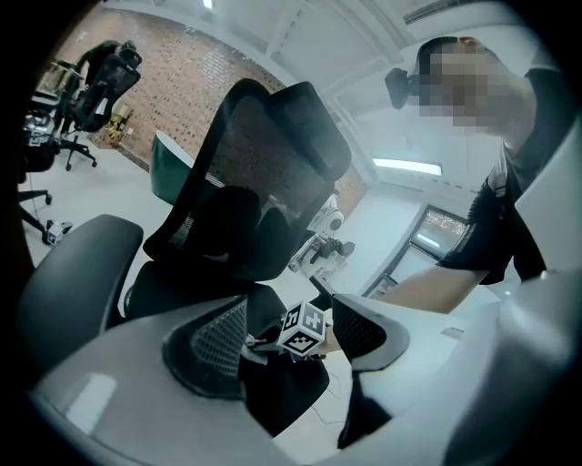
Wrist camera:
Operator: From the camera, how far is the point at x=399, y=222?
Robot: 2.2 metres
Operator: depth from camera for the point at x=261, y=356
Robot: 0.3 metres
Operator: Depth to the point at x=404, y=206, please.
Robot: 2.3 metres
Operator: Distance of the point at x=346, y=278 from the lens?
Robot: 2.5 metres
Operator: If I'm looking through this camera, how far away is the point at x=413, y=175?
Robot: 2.1 metres
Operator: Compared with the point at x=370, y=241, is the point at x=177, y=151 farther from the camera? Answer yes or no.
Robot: no
